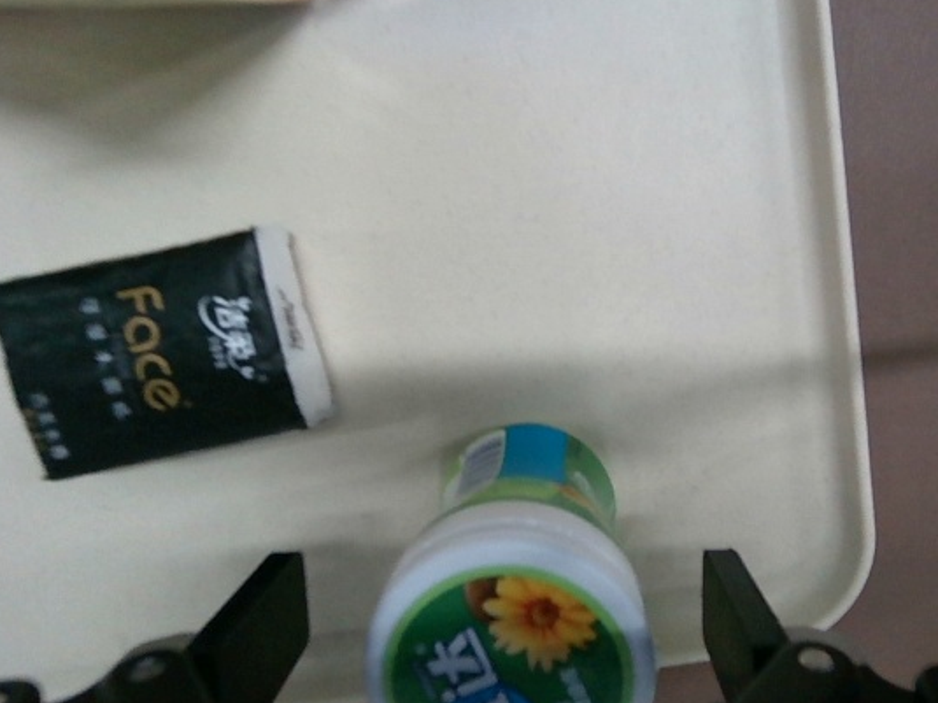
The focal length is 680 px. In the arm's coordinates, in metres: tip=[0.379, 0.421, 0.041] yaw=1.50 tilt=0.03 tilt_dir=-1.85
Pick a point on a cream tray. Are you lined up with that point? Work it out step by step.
Cream tray: at (598, 167)
Spot straight below the gripper: (510, 557)
Error right in the picture ≈ 0.024 m
Error up in the picture ≈ 0.092 m
Picture right, in the arm's axes = (cos(yaw), sin(yaw)) = (cos(1.50), sin(1.50)) = (0.071, 0.997)
Picture up, in the arm's axes = (-sin(yaw), cos(yaw)) = (-0.997, 0.071)
Move = error right * picture right + error up * picture up = 0.024 * (0.071, 0.997) + 0.092 * (-0.997, 0.071) = (-0.090, 0.030) m
New position = tip + move = (0.379, 0.421) + (-0.090, 0.030) = (0.289, 0.451) m
Length of the move = sqrt((-0.090)^2 + 0.030^2) = 0.095 m
Lined up (within 0.02 m)? 0.095 >= 0.02, so no
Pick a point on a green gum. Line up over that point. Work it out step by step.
Green gum: at (511, 649)
Spot straight below the gripper: (510, 557)
Error right in the picture ≈ 0.003 m
Error up in the picture ≈ -0.005 m
Picture right, in the arm's axes = (cos(yaw), sin(yaw)) = (cos(1.50), sin(1.50)) = (0.071, 0.997)
Picture up, in the arm's axes = (-sin(yaw), cos(yaw)) = (-0.997, 0.071)
Move = error right * picture right + error up * picture up = 0.003 * (0.071, 0.997) + (-0.005) * (-0.997, 0.071) = (0.005, 0.003) m
New position = tip + move = (0.379, 0.421) + (0.005, 0.003) = (0.384, 0.424) m
Length of the move = sqrt(0.005^2 + 0.003^2) = 0.006 m
Lined up to begin with (within 0.02 m)? 0.006 < 0.02, so yes
